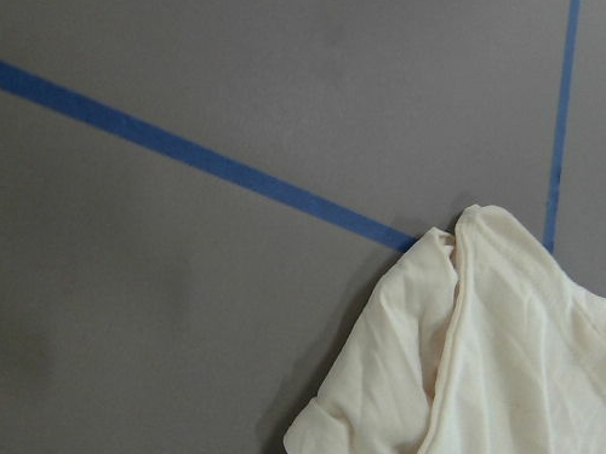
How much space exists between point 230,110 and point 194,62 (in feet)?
0.08

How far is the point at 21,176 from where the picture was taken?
19.5cm

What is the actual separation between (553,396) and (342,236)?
0.16 metres

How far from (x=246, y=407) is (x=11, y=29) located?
0.17m

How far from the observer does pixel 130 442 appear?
0.20m

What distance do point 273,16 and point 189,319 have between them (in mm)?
140

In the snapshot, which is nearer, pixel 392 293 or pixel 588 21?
pixel 392 293

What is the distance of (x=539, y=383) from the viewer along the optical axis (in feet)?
1.00

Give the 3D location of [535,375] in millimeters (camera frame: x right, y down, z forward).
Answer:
(124, 80, 304)

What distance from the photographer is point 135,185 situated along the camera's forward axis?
21.5 cm

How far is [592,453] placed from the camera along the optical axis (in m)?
0.33

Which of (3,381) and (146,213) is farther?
(146,213)

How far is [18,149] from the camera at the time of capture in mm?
195

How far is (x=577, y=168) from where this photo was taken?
1.197 ft

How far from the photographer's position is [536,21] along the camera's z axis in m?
0.36

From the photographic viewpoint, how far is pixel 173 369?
216 mm

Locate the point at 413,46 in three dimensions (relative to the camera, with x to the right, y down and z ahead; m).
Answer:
(0.058, -0.095, 0.299)

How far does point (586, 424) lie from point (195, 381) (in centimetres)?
24.3

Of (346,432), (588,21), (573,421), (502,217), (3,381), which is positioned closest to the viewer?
(3,381)

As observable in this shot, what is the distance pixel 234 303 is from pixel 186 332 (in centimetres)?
2.3

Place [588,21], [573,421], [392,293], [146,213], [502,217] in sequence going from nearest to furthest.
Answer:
[146,213], [392,293], [502,217], [573,421], [588,21]

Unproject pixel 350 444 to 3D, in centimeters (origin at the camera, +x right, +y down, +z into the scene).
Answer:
(2.1, 9.4, 24.4)

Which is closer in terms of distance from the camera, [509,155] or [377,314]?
[377,314]
